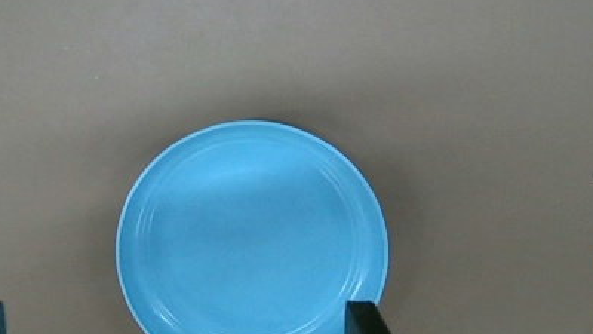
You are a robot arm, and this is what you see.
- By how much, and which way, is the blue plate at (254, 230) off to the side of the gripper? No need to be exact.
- Estimate: 4 cm to the right.
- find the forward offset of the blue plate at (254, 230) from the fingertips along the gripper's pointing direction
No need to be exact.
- 27 cm or so.
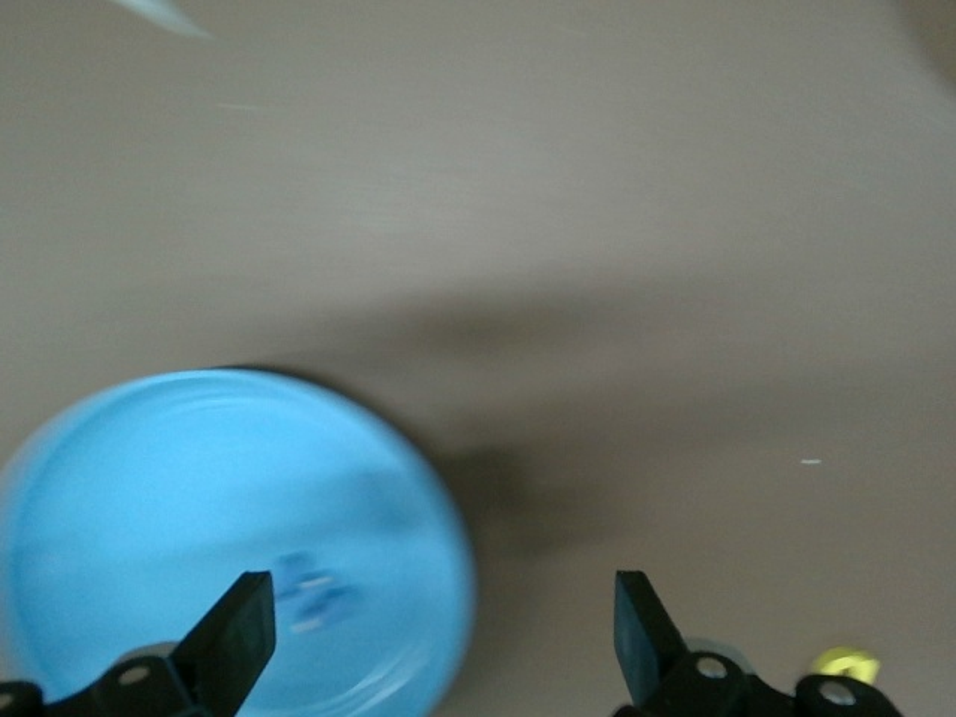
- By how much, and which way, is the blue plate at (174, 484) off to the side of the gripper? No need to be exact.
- Estimate: 13 cm to the left.
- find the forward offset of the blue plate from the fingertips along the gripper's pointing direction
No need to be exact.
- 9 cm or so.
